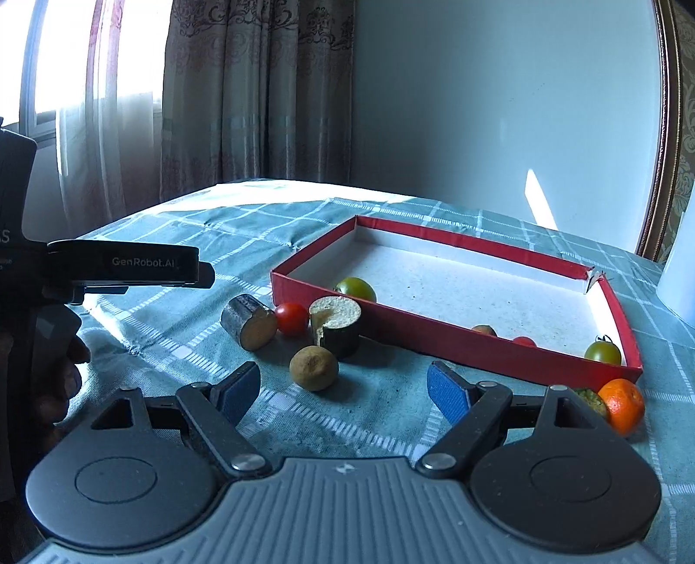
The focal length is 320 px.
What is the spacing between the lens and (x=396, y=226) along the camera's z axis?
15.17 inches

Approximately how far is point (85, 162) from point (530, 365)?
1015 mm

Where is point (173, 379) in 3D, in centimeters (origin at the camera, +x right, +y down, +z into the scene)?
(-11.1, 5.9, 18.5)

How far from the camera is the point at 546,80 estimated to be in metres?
0.739

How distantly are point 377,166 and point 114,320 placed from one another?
122.1 centimetres

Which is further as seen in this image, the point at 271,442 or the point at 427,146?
the point at 427,146

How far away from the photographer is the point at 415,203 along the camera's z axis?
0.614 metres

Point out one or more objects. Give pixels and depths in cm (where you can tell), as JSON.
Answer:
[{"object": "red tomato", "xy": [292, 318], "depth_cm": 23.2}, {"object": "brown round fruit", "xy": [313, 368], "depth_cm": 18.6}, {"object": "shallow red box", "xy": [416, 336], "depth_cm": 22.1}, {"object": "orange", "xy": [621, 405]}, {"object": "green tomato", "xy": [356, 288], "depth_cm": 24.9}]

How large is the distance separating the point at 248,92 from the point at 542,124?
0.941 metres

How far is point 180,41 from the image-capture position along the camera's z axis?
67.0 cm

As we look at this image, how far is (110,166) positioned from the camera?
66.3 cm

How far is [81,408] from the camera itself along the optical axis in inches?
5.71

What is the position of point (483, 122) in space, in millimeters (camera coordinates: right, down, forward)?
(481, -580, 944)

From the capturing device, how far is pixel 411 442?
0.534ft

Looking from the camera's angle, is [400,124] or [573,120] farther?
[400,124]

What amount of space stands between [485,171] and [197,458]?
3.866ft

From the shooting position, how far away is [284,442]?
15.6cm

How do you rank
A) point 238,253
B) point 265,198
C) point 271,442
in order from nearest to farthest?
1. point 271,442
2. point 238,253
3. point 265,198
